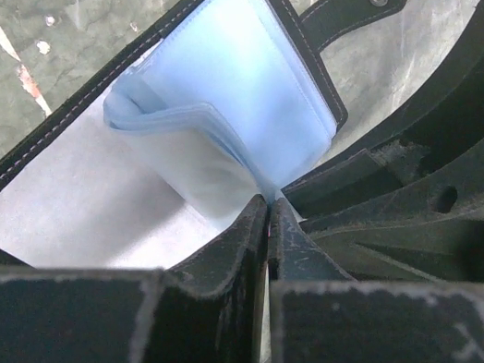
Query: What distance is the card holder located at (x=77, y=204) from the robot's fingertips?
A. 2.4cm B. 7.1cm C. 1.4cm D. 4.1cm
Result: B.
